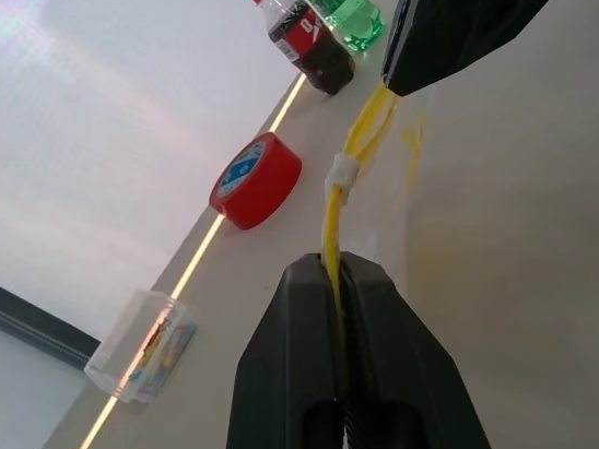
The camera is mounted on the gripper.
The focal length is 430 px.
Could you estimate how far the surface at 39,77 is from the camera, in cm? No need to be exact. 69 cm
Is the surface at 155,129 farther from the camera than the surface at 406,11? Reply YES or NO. YES
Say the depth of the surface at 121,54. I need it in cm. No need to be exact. 76 cm
